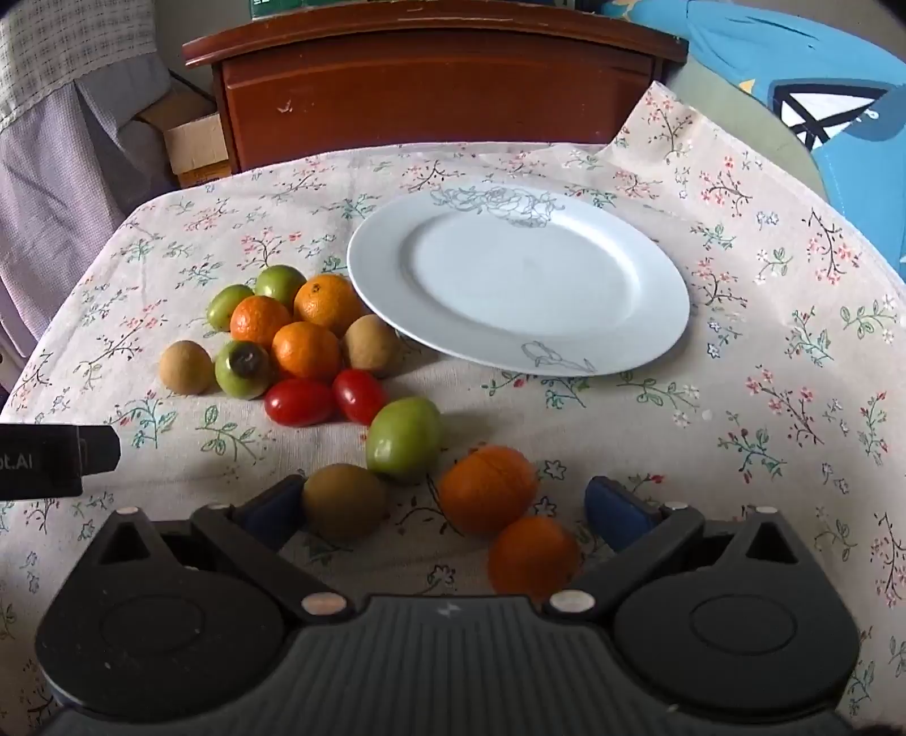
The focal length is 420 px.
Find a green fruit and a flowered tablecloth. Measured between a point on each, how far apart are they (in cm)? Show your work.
Green fruit: pixel (404, 432), depth ≈ 14.9 cm
Flowered tablecloth: pixel (765, 397), depth ≈ 18.6 cm
Offset across the image ≈ 19.3 cm
Depth offset = 18.6 - 14.9 = 3.7 cm
Distance = √(offset across the image² + depth offset²) = √(19.3² + 3.7²) = 19.7 cm
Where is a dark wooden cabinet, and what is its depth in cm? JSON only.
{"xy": [442, 85], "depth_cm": 33.1}
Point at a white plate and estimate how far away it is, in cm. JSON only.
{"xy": [374, 266], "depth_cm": 22.9}
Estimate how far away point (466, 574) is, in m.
0.135
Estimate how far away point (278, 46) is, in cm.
27.3
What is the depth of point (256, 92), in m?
0.306
